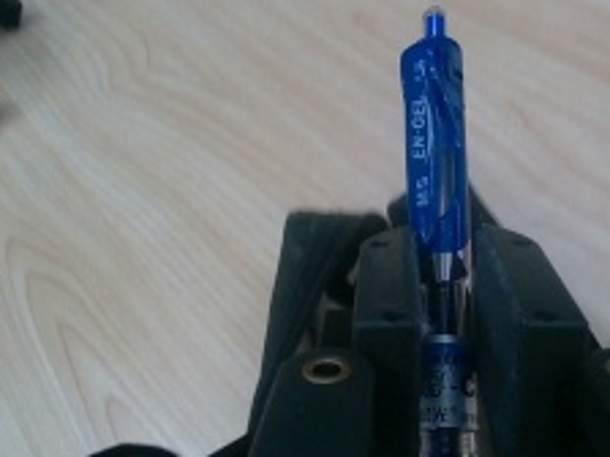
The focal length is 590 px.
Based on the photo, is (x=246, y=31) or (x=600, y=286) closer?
(x=600, y=286)

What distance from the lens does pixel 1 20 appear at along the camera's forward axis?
0.433 meters

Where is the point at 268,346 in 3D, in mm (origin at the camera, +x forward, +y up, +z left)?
(170, -34, 10)

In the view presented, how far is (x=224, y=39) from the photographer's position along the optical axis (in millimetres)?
373

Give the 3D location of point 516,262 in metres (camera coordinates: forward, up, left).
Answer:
(0.088, -0.005, -0.033)

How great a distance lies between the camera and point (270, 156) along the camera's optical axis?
30.6 cm

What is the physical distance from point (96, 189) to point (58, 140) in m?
0.054

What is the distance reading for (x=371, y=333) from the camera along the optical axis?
7.6 centimetres

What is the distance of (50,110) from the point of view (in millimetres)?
379

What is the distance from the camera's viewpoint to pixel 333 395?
67 mm

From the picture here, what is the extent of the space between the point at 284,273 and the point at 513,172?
0.129m

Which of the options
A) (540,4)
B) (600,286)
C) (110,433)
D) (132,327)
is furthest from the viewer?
(540,4)

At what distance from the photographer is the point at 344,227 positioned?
19.0 cm

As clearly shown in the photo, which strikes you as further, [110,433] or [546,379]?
[110,433]

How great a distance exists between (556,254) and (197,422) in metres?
0.159

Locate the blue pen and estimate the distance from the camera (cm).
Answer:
(434, 159), 10.8 cm

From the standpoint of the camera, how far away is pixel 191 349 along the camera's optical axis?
255mm

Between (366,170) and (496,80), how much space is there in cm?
8.3
